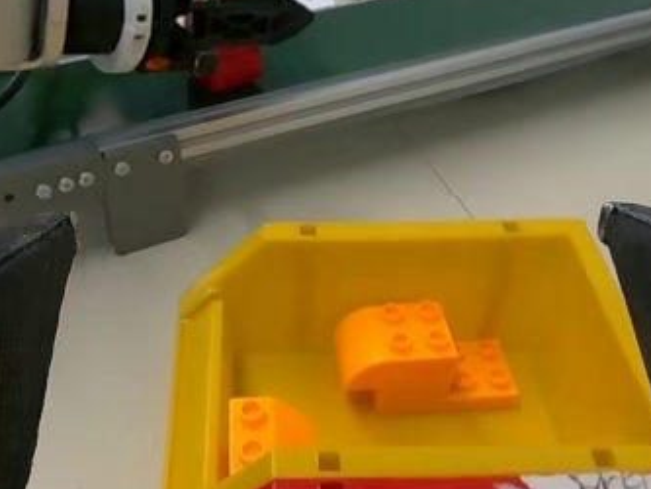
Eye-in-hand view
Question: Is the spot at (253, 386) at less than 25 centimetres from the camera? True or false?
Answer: False.

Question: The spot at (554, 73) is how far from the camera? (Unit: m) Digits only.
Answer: 0.620

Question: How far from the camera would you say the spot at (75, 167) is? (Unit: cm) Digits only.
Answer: 37.7

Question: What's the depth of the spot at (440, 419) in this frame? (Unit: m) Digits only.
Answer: 0.354

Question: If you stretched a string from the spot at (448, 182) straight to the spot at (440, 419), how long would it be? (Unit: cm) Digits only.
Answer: 19.2

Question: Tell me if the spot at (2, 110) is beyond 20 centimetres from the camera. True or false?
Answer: True.

